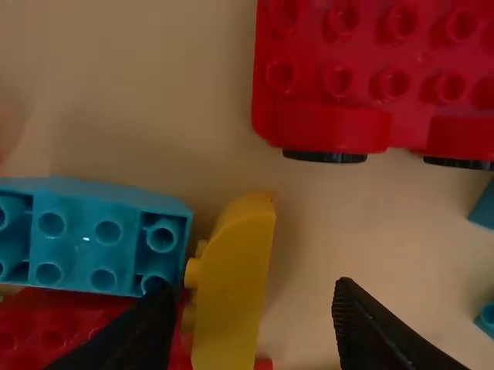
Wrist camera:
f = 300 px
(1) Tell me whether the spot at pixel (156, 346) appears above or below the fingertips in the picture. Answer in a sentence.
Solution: In the picture, the spot at pixel (156, 346) is below the fingertips.
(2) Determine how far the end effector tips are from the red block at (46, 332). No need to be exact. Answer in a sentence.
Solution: It measures 0.07m.
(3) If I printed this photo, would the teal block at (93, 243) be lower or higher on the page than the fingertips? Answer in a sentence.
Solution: The teal block at (93, 243) is higher in the photo.
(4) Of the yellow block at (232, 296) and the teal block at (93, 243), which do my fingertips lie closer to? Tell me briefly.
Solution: the yellow block
